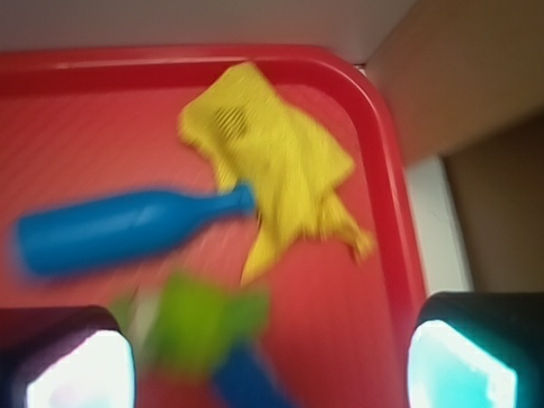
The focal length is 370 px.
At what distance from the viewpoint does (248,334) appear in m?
0.176

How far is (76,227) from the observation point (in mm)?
159

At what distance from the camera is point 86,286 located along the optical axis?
0.177 m

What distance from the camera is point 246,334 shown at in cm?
17.5

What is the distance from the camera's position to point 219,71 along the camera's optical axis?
0.206 m

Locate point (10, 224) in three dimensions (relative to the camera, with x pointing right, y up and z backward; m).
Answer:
(-0.130, -0.011, -0.175)

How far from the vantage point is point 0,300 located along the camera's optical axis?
0.168 metres

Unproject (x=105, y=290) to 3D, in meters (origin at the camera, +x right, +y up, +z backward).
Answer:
(-0.082, -0.042, -0.178)

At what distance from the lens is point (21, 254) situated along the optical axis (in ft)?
0.503

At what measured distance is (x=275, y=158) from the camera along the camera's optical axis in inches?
7.34

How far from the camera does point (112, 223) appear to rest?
0.162 metres

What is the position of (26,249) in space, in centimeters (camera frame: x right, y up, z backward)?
(-10.6, -2.0, -15.4)
